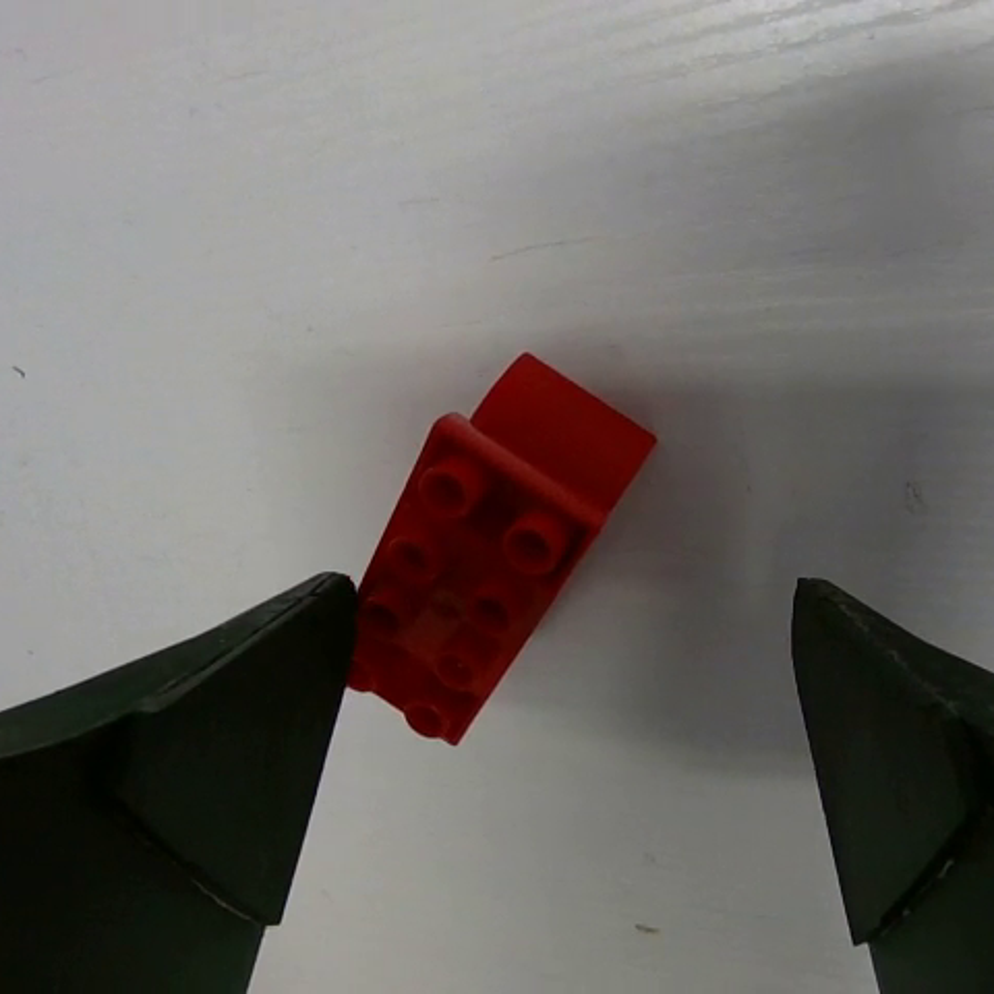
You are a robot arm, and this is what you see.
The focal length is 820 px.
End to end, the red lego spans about 7.1cm.
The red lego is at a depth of 13.1cm.
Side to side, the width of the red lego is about 3.1cm.
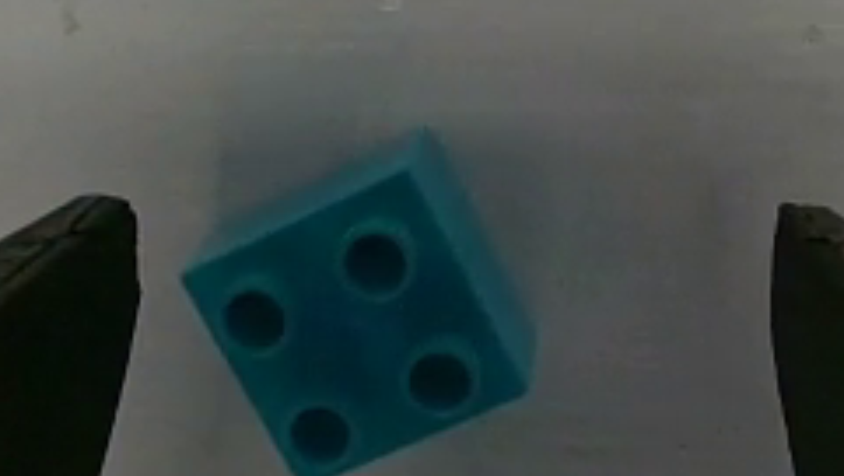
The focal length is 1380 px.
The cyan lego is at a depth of 15.9cm.
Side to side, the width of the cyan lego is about 3.4cm.
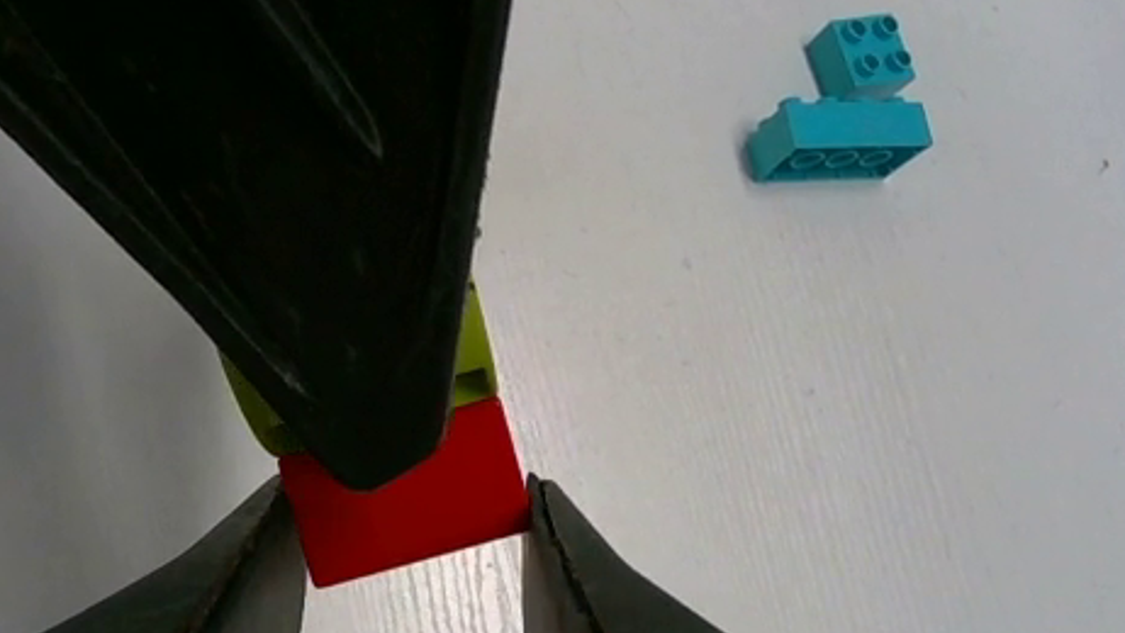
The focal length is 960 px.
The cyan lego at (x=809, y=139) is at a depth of 36.7cm.
